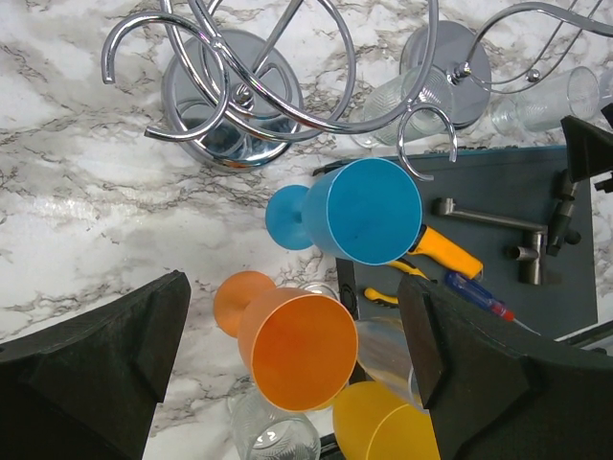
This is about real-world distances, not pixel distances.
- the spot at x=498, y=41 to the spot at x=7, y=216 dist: 657 mm
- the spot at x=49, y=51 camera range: 336 mm
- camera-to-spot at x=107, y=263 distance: 360 mm
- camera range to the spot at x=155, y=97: 372 mm
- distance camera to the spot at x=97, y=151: 353 mm
